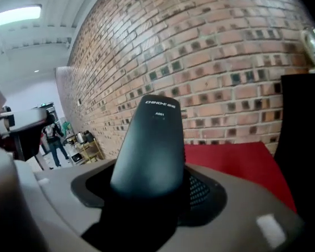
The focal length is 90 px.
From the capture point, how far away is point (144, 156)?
9.0 centimetres

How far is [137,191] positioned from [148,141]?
2.09 inches

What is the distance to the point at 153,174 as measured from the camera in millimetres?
84

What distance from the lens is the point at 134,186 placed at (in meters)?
0.076

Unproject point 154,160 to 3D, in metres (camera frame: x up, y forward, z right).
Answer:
(-0.037, 0.089, -0.002)

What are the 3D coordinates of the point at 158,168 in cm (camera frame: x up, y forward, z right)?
(-4.5, 8.7, 0.1)

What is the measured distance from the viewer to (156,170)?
0.281ft

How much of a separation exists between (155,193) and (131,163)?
0.131ft

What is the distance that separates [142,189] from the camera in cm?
7.5

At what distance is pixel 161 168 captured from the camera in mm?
88

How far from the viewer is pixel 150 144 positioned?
9.6 cm

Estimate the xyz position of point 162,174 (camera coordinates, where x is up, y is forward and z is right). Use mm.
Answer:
(-50, 86, 6)

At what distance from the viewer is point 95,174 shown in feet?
0.208

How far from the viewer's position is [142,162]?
0.086 metres
